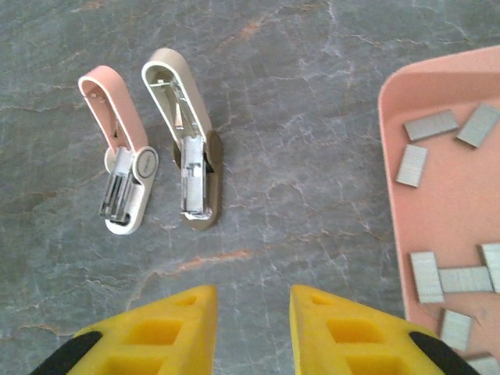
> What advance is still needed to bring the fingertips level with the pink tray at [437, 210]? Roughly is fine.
~0.08 metres
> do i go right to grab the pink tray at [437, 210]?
Yep
